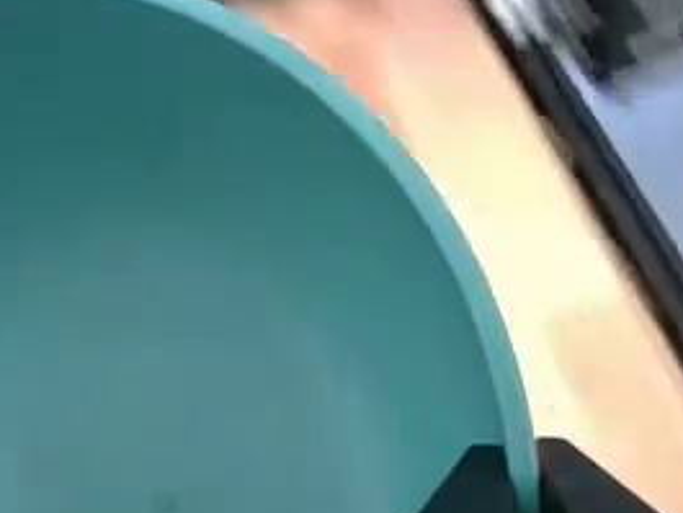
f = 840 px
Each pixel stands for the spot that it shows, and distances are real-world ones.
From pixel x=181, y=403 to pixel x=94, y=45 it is 5.8 cm.
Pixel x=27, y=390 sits 14.8 cm from the camera.
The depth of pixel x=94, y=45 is 12.5 cm.
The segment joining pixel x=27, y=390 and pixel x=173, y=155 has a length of 5.0 cm.
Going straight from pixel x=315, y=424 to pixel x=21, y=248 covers 5.7 cm.
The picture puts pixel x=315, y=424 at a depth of 13.6 cm.
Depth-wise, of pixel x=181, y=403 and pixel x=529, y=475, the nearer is pixel x=529, y=475.
